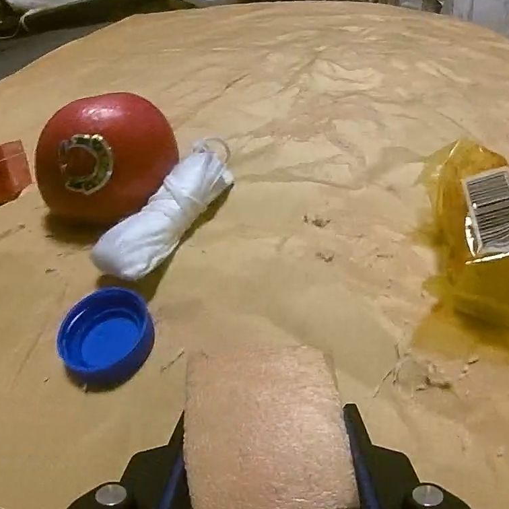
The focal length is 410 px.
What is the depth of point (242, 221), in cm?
19.5
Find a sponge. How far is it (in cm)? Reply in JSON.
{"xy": [267, 433], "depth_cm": 8.8}
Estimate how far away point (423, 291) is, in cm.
15.8
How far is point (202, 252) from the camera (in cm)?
18.0
